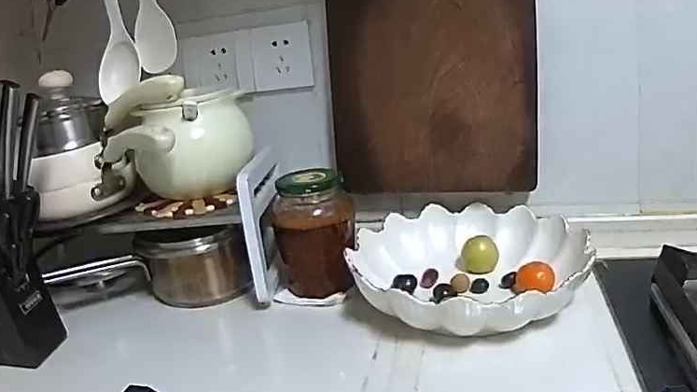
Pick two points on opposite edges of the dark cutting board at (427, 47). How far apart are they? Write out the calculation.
True span ≈ 26.7 cm
Endpoints: (327, 52), (536, 43)
Span in the image = √((536 - 327)² + (52 - 43)²) = 209 px
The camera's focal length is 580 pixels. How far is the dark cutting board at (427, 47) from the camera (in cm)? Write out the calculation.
Distance = focal length × true span / span in the image = 580 × 26.7 / 209 = 74.1 cm
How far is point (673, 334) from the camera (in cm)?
54.7
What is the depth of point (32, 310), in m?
0.566
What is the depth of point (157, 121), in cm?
63.7
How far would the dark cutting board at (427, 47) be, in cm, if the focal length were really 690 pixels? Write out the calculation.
Distance = focal length × true span / span in the image = 690 × 26.7 / 209 = 88.1 cm
